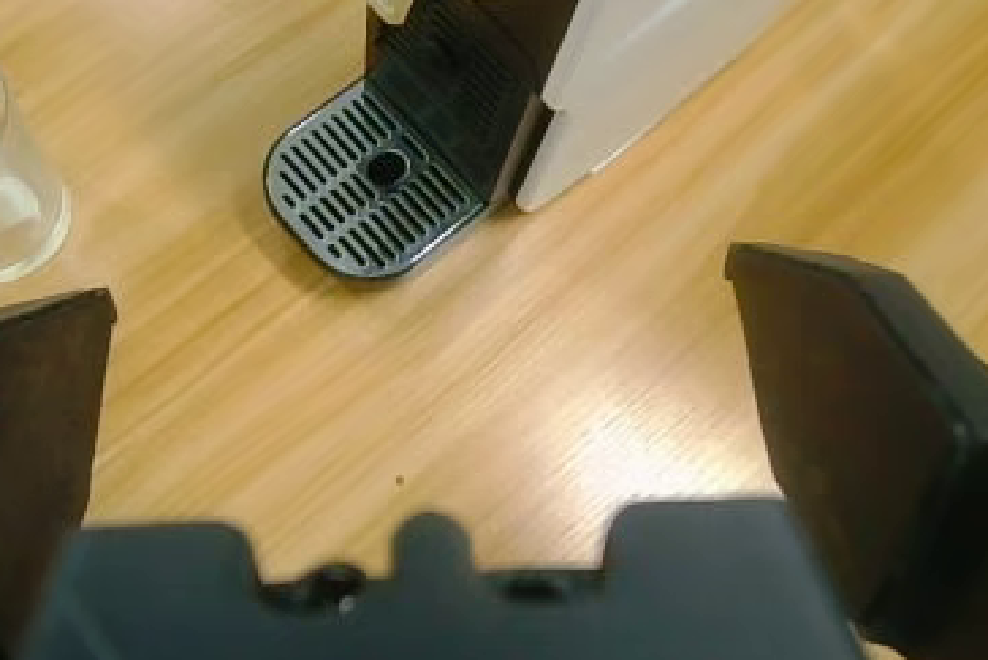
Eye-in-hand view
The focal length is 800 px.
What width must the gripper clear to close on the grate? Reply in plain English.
About 0.082 meters, judging by the image.
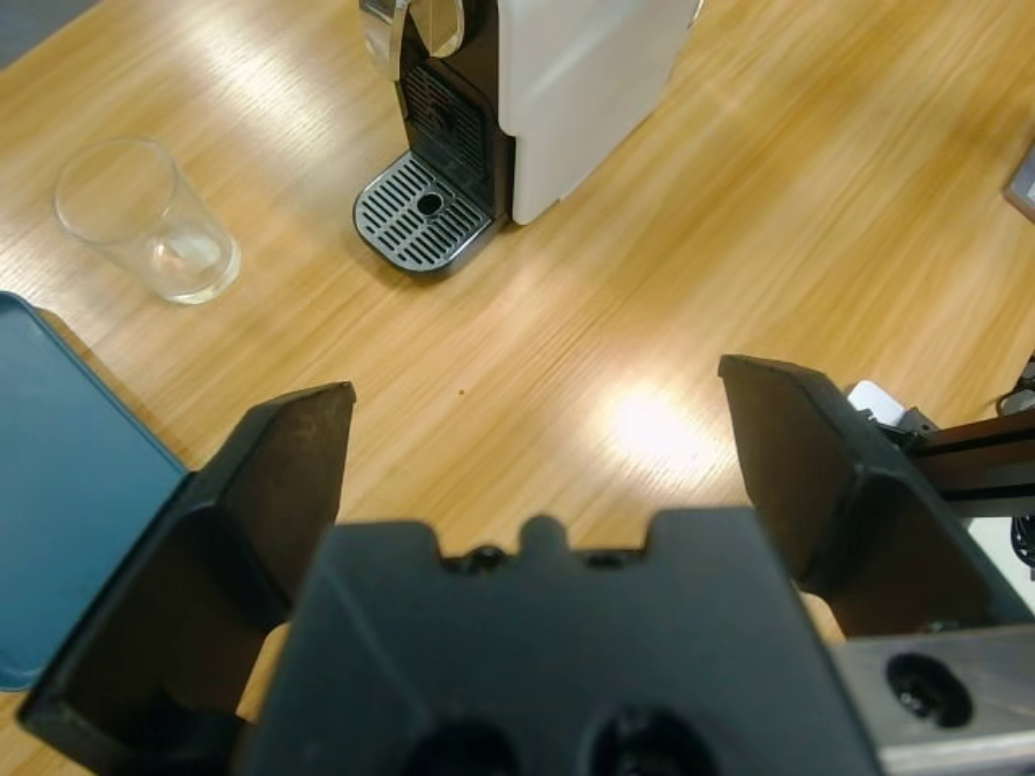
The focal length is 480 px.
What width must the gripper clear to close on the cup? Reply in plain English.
About 0.068 meters, judging by the image.
